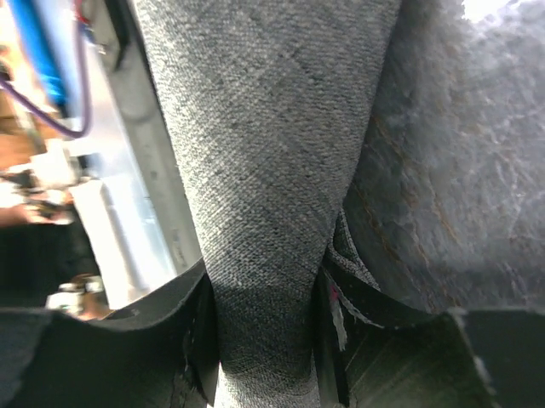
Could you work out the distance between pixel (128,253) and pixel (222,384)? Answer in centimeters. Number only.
54

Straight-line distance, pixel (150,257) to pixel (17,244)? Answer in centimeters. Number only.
58

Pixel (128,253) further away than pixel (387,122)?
Yep.

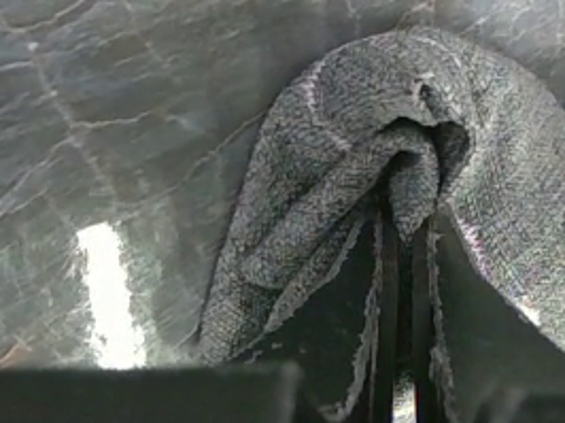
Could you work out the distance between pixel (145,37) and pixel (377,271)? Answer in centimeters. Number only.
4

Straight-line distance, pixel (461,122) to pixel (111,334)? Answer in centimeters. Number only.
7

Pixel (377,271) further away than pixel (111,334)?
Nope.

